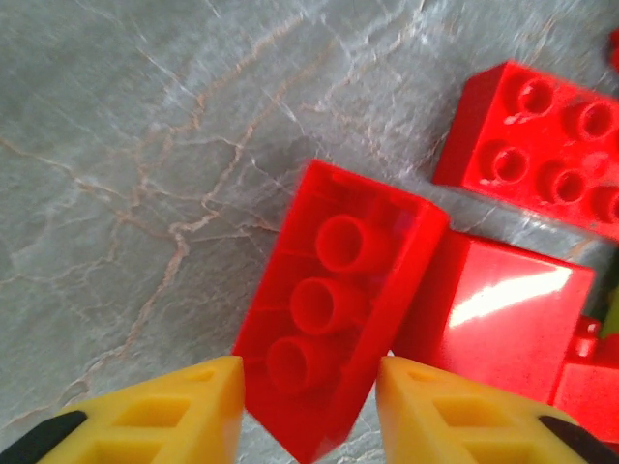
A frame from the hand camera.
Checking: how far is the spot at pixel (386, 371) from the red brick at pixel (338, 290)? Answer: around 0.8 inches
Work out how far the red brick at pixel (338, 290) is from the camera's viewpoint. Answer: around 3.3 inches
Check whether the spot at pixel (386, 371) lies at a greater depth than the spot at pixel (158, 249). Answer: no
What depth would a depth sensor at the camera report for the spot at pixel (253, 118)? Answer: around 4.1 inches
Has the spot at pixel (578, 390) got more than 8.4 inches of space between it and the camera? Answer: no
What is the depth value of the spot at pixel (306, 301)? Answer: around 3.4 inches
